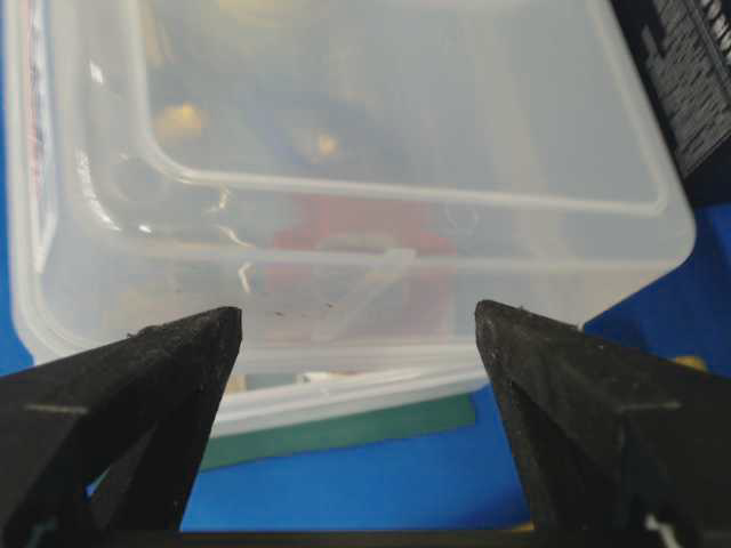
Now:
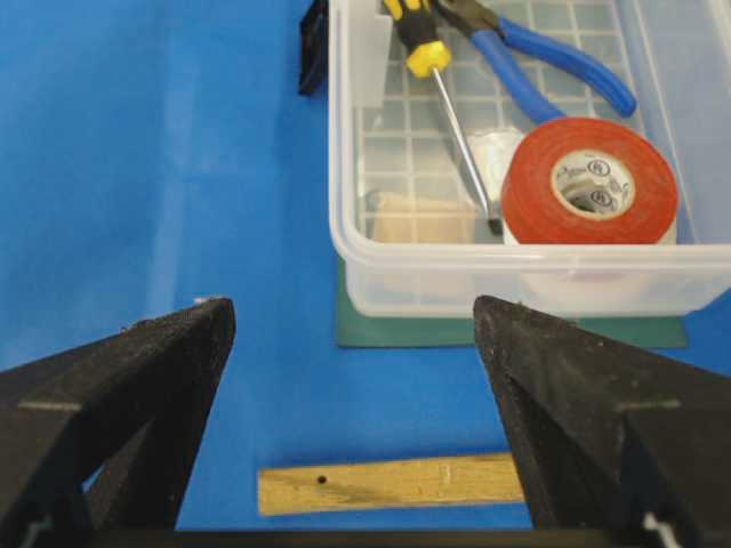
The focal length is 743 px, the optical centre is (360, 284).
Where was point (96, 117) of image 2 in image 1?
out of view
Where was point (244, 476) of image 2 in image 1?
out of view
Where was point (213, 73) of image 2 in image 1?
out of view
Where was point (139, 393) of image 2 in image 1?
on the gripper
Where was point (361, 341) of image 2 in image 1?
hidden
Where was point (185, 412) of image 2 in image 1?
on the gripper
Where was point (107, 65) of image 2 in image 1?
out of view
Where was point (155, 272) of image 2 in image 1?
out of view
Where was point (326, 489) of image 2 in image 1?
out of view
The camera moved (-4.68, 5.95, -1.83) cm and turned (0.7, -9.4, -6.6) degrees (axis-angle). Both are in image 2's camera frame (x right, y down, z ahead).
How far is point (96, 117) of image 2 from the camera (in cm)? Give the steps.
Match in image 1: out of view, so can't triangulate
Depth by eye: about 39.9 cm
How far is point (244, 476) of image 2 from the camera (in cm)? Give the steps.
Match in image 1: out of view, so can't triangulate
Depth by eye: about 31.8 cm
